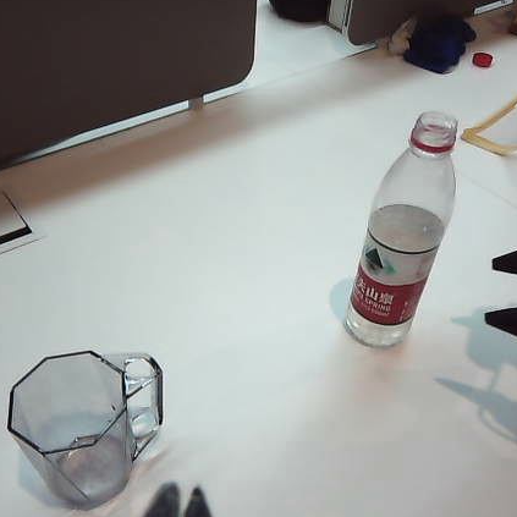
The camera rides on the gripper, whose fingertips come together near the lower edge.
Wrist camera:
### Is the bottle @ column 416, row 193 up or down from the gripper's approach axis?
Down

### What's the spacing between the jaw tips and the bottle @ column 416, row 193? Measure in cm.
About 38.3 centimetres

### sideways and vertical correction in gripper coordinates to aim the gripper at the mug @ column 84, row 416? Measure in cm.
11.9 centimetres left and 23.5 centimetres down

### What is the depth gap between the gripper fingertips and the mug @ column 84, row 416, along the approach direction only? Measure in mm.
About 282 millimetres

